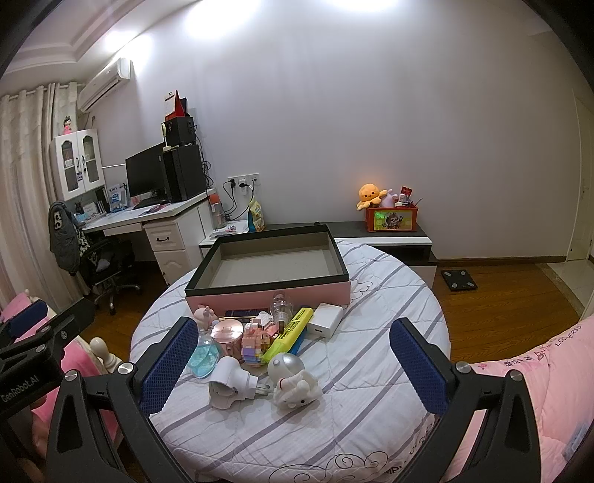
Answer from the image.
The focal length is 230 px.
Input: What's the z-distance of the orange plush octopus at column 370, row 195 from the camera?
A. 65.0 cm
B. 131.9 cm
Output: B
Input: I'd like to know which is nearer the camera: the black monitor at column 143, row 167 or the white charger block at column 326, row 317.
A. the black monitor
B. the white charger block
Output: B
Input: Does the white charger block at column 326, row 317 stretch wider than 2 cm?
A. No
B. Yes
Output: B
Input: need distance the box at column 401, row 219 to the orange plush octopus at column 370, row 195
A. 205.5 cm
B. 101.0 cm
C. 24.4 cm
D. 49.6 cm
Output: C
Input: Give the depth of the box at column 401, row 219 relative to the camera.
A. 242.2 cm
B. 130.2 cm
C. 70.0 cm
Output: B
